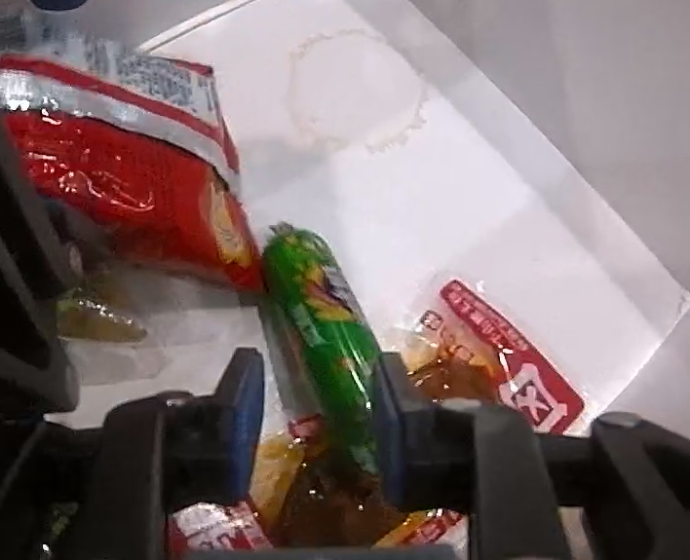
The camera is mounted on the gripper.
Identify whichever of pixel <213, 315> and pixel <74, 210> lies farther from the camera.
Answer:
pixel <213, 315>
Who's closer to the camera, pixel <261, 121> or pixel <147, 298>?
Answer:
pixel <147, 298>
Camera distance of pixel <139, 255>, in metres? Roughly is fine.
Answer:
0.19 m
camera to pixel <440, 317> distance pls
Answer in metres. Roughly is fine.
Answer:
0.23 m
What's the depth of pixel <272, 106> in this frame, in metres? Roughly is fine.
Answer:
0.26 m
In the actual world, pixel <139, 255> is how far from pixel <272, 106>, in metres? Roughly is fine.
Answer:
0.10 m
So how far is pixel <261, 121> from pixel <147, 298>, in metres? Roughly is fine.
Answer:
0.08 m
